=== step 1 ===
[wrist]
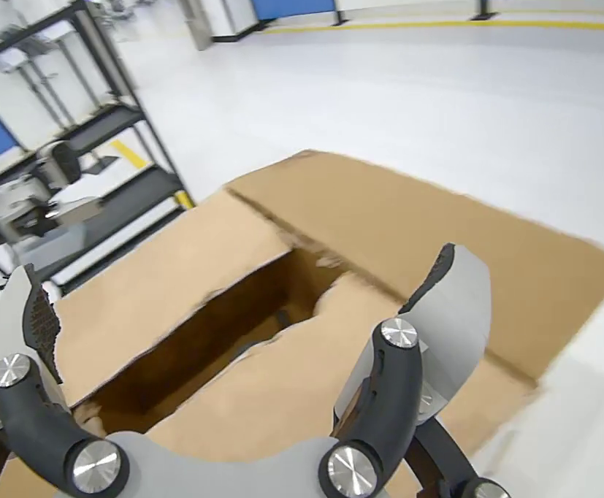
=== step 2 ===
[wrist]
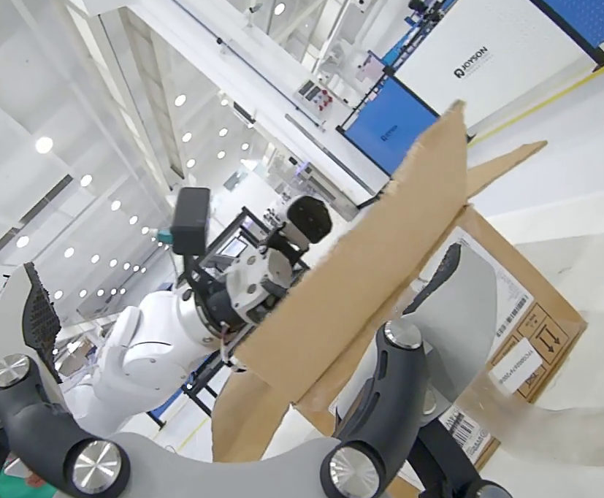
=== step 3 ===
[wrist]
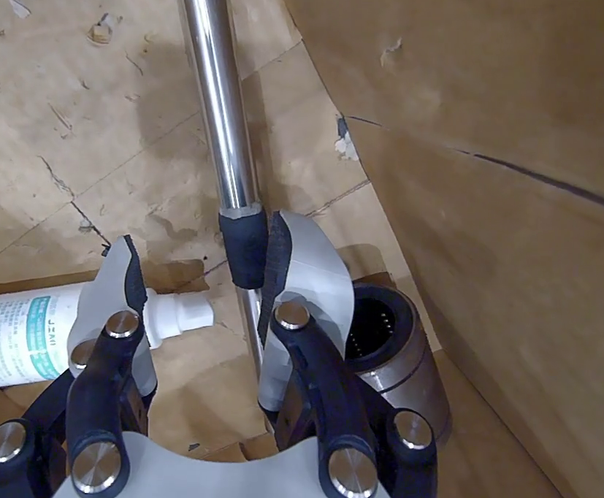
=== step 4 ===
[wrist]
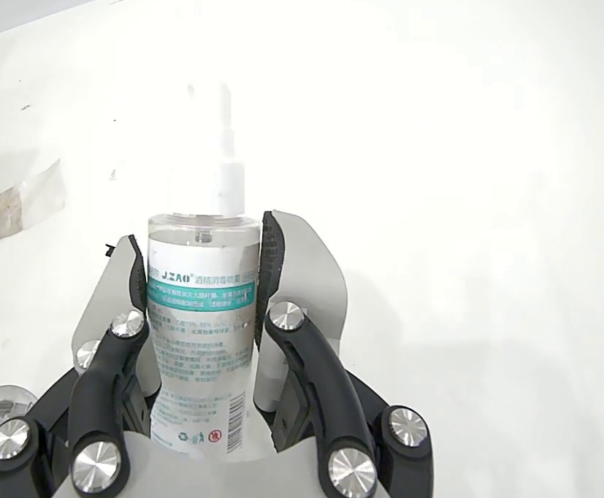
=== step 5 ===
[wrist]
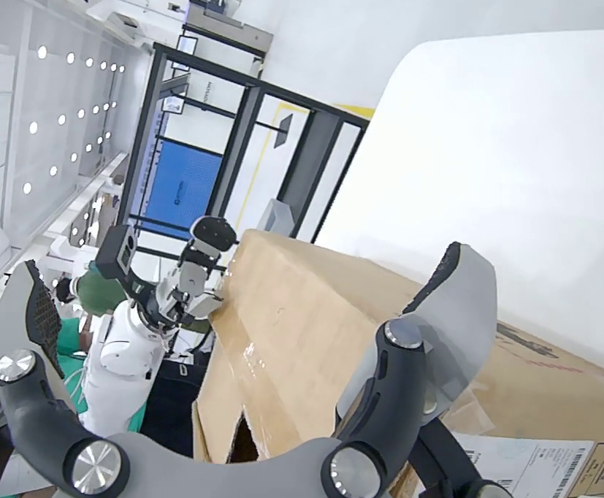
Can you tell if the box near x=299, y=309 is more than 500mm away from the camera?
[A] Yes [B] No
[B]
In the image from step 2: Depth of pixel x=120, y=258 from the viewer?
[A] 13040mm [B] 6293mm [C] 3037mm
[B]
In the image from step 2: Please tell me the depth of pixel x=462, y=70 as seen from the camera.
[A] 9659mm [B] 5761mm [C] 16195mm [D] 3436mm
[D]
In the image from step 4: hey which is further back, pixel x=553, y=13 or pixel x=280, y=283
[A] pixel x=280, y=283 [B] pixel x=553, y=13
[B]
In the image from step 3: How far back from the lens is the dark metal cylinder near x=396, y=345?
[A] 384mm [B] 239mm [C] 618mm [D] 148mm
[D]
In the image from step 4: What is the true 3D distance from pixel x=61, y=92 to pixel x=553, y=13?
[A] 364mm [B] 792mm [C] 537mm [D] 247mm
[A]
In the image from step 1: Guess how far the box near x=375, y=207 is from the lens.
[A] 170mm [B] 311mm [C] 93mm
[B]
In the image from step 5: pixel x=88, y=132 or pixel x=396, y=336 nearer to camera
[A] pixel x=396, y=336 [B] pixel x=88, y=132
[A]
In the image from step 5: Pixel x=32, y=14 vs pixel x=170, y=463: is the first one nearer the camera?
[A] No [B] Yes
[A]
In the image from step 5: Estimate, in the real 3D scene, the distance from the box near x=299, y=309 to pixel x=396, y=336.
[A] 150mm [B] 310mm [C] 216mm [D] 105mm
[A]
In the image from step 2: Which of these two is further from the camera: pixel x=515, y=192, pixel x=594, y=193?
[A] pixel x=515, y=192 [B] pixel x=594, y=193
[A]
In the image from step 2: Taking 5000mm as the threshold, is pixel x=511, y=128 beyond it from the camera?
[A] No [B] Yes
[A]
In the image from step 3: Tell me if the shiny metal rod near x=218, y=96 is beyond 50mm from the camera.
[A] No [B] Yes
[B]
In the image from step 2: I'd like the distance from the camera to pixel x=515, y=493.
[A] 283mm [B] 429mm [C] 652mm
[A]
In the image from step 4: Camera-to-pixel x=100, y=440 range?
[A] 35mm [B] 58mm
[B]
